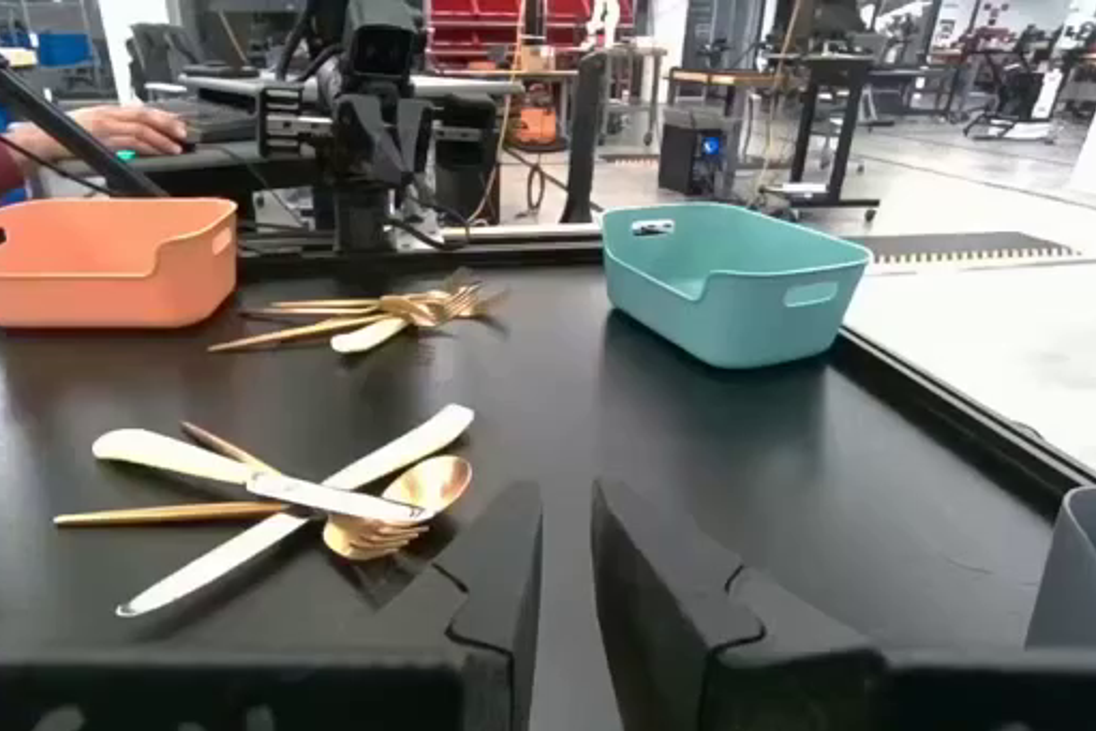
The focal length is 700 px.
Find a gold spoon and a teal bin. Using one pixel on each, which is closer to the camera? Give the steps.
Gold spoon: pixel (432, 483), depth ~ 34.8 cm
Teal bin: pixel (728, 277), depth ~ 47.4 cm
Compare the depths: 34.8 < 47.4
Closer: gold spoon
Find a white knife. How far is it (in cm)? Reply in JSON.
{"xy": [440, 429], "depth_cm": 41.7}
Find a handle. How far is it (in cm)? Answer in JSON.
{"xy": [131, 446], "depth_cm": 38.4}
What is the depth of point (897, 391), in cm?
48.4
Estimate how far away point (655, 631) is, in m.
0.075
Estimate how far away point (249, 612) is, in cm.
29.5
